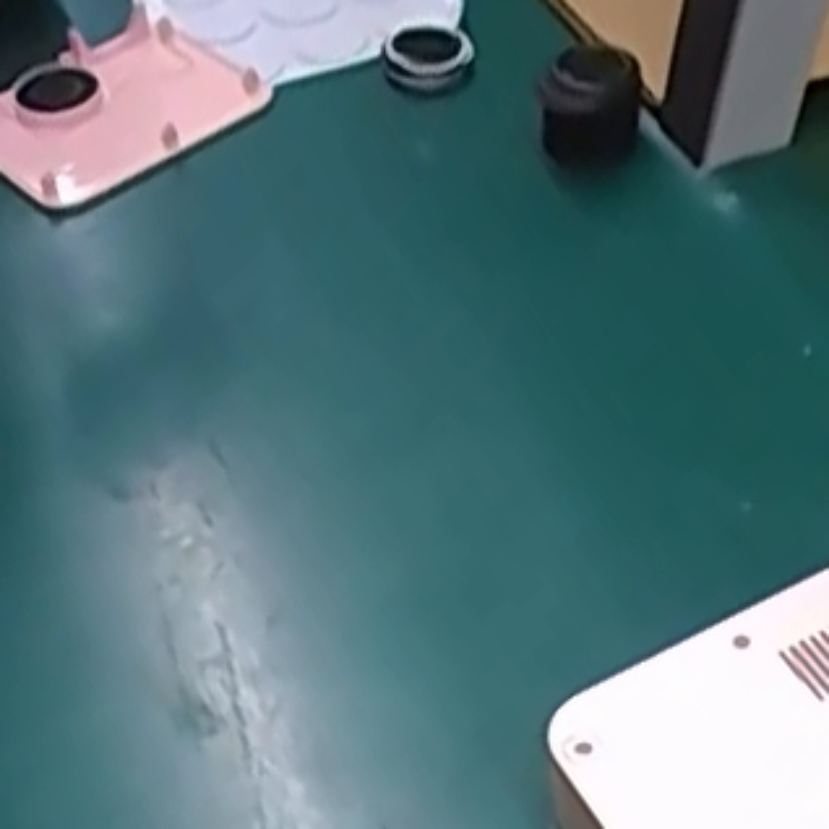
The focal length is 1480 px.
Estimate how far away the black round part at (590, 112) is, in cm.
62.0
